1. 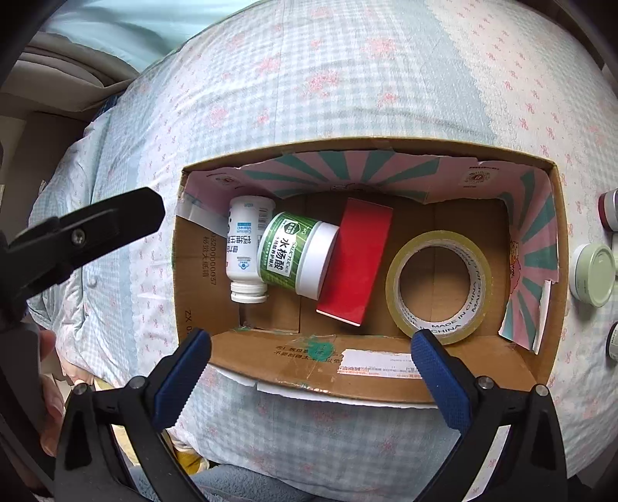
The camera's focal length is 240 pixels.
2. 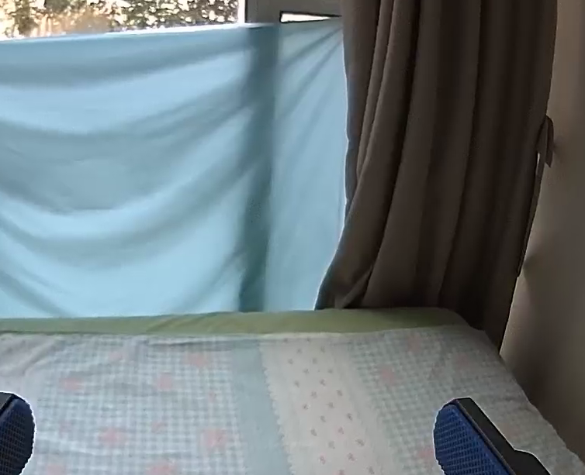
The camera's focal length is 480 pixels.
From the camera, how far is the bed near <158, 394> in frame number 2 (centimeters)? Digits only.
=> 79.5
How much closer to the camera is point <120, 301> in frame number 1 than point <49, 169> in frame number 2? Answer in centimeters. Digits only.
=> 62.2
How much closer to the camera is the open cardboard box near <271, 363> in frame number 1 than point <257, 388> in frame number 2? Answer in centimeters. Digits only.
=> 66.4
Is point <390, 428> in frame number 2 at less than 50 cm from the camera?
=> No
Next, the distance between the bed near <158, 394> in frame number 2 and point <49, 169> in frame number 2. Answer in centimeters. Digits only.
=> 60.8
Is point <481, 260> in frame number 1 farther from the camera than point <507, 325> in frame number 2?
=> No
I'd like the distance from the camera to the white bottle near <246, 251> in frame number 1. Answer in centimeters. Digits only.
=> 21.7
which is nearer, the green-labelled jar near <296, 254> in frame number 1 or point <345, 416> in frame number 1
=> green-labelled jar near <296, 254> in frame number 1
